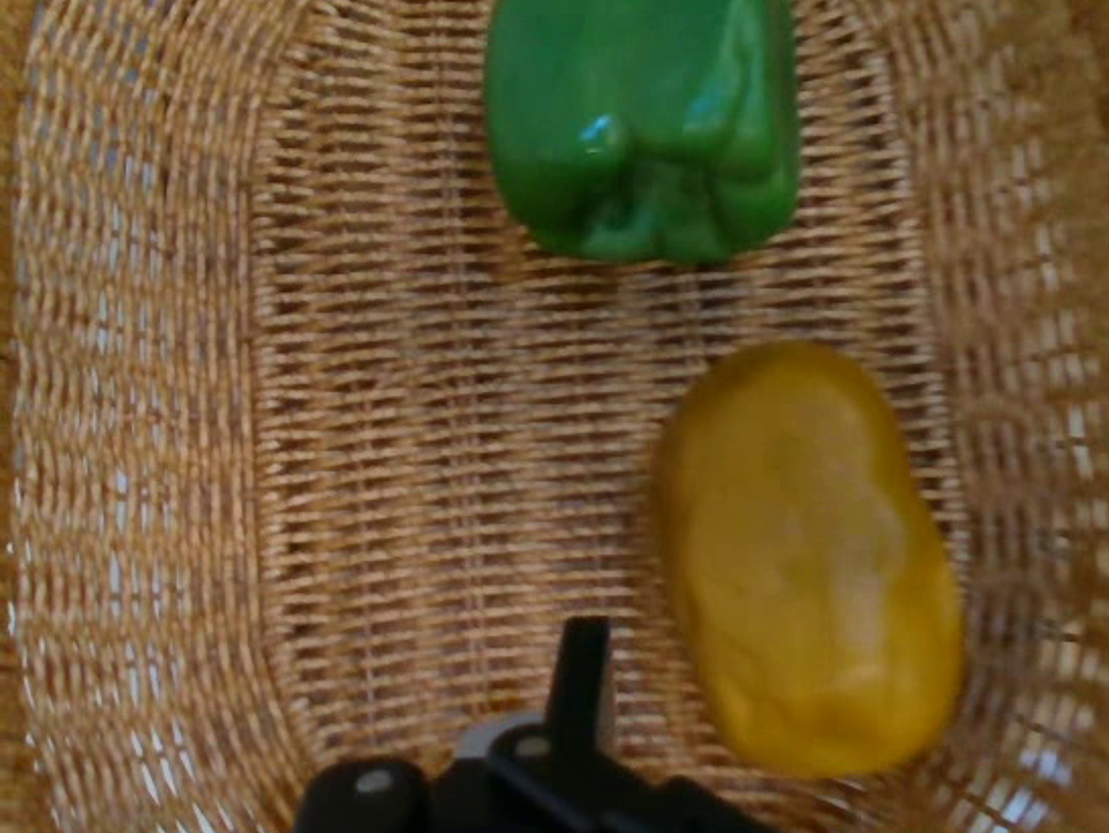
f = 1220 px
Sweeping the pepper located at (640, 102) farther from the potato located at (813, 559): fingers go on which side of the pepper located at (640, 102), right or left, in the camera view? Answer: right
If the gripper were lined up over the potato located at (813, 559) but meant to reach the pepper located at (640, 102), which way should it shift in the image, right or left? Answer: left
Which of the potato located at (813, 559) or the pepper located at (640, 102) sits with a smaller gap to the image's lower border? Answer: the potato
